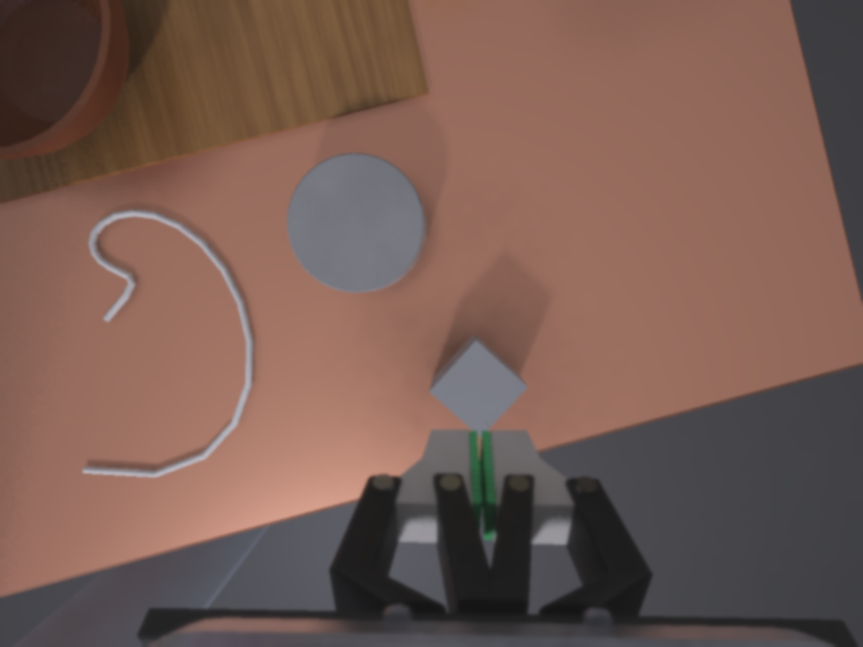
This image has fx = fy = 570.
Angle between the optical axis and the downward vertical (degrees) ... 5°
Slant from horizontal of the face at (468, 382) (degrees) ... 0°
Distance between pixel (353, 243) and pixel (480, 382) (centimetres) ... 7.6 cm
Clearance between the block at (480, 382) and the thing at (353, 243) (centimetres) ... 4.0 cm
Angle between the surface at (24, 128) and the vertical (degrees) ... 44°
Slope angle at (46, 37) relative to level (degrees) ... 0°
